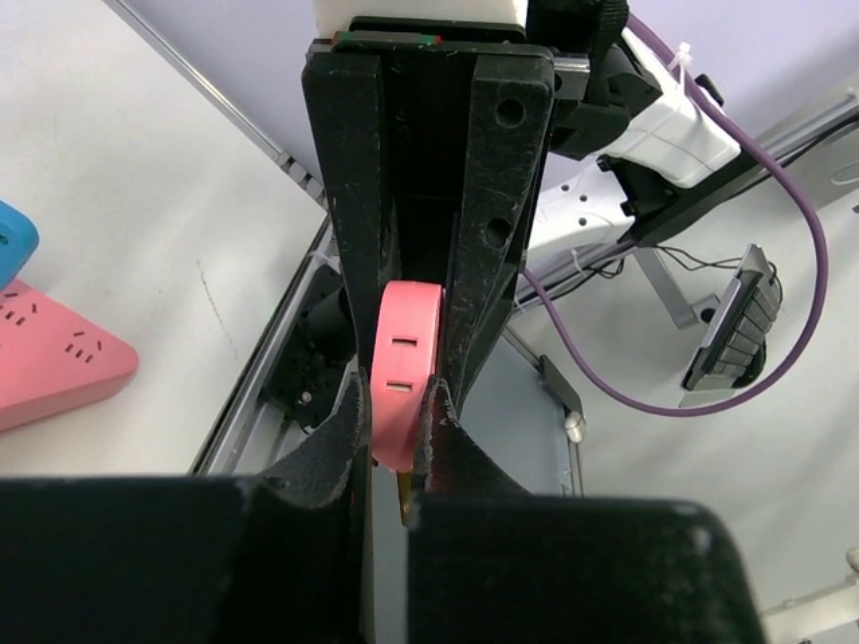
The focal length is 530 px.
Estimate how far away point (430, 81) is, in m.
0.144
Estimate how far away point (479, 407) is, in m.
0.729
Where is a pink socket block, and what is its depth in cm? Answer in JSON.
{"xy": [54, 362], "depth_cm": 30.8}
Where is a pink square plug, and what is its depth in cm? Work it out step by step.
Pixel: (403, 349)
Opposite edges: (370, 372), (429, 379)
Size in pixels = sqrt((429 - 370)**2 + (379 - 372)**2) = 59 px
Physical size ~ 1.6 cm
Depth = focal length * physical size / size in pixels = 530 * 1.6 / 59 = 14.4 cm
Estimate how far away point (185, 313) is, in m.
0.440
